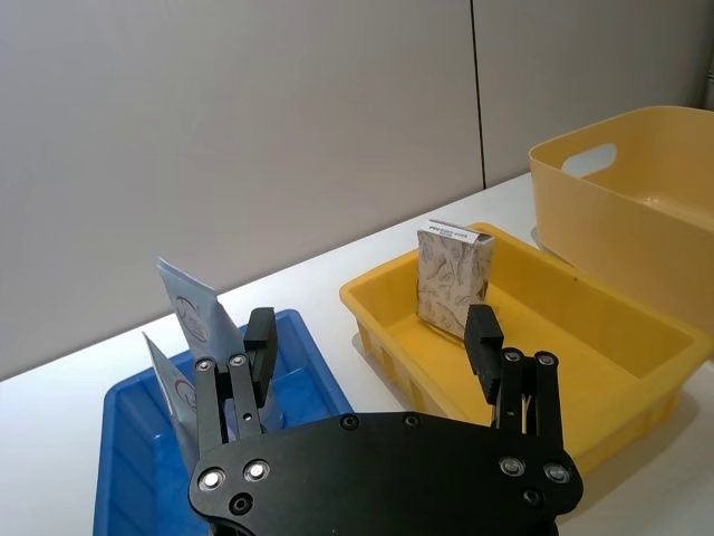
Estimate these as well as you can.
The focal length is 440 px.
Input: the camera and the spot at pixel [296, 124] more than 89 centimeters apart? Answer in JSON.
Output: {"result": false}
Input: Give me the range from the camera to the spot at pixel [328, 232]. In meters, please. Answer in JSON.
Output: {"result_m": 0.626}
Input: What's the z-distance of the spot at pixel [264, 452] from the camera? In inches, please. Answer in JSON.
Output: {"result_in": 4.5}
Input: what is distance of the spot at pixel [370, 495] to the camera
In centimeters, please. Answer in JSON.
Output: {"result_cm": 10.4}
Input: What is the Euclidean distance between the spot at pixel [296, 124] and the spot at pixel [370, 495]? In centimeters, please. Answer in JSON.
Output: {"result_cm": 49.1}
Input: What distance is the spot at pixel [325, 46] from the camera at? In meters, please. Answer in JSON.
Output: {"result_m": 0.503}
